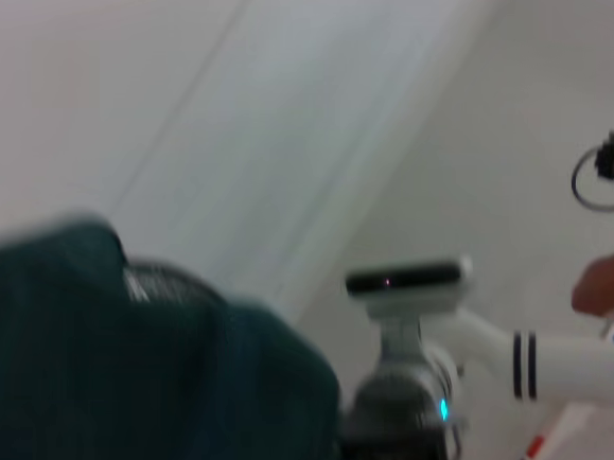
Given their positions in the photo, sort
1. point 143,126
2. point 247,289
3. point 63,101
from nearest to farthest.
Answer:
1. point 63,101
2. point 143,126
3. point 247,289

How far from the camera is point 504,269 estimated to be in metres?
1.673

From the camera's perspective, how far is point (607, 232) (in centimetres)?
164.7

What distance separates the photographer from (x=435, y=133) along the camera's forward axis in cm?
172.4

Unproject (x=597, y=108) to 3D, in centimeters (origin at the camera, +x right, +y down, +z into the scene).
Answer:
(73.8, -30.9, 167.1)

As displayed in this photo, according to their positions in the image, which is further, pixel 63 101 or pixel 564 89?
pixel 564 89

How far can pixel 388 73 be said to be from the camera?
1282mm

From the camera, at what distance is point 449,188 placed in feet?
5.606

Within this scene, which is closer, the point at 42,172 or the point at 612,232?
the point at 42,172

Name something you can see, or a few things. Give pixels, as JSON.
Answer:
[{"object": "bag", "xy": [124, 387]}]

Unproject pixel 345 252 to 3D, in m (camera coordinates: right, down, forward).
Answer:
(0.103, 0.061, 1.734)

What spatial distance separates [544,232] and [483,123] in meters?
0.323

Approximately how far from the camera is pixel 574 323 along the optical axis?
1641 millimetres

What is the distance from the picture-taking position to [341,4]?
36.47 inches

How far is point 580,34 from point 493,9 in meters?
0.231

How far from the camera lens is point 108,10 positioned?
1.801ft

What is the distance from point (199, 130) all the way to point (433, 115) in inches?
42.00

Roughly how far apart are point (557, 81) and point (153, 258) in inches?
49.41
